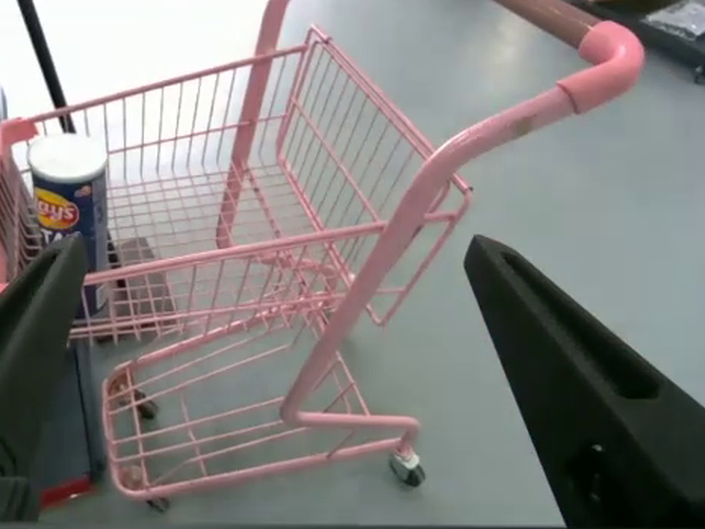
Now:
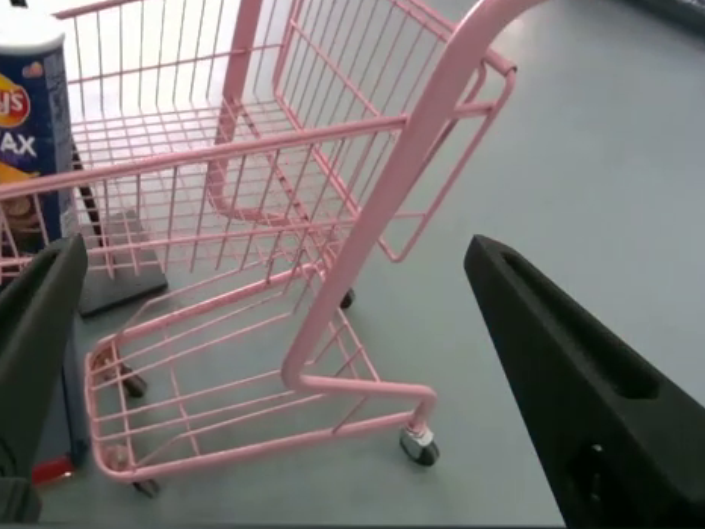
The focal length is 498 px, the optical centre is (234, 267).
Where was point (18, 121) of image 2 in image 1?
[68, 225]
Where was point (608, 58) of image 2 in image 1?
hidden
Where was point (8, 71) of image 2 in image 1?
[63, 193]
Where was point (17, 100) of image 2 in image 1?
[69, 212]
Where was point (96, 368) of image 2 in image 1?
[112, 393]
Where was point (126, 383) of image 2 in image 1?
[140, 407]
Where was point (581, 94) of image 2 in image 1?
[573, 125]
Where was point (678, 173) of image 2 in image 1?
[662, 205]
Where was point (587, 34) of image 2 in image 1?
[581, 63]
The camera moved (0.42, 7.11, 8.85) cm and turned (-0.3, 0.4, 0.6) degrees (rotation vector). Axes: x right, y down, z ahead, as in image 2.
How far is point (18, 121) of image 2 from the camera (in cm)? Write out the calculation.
Match in image 1: (68, 225)
Lens distortion: small
Corrected for the turn = (68, 225) rotated by (0.3, -0.4, -0.6) degrees = (64, 224)
Shift in y = 224 - 121 = 103 px
Pixels from centre = 224 - 267 = -43 px
Depth = (focal length * move down - pixels from centre * move ahead) / shift = (498 * 7.11 - (-43) * 8.85) / 103 = (3540.78 - (-380.55)) / 103 = 3921.33 / 103 = 38.1 cm
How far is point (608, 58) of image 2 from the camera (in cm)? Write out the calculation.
Match in image 1: hidden, so can't triangulate
Depth ~ 203.3 cm
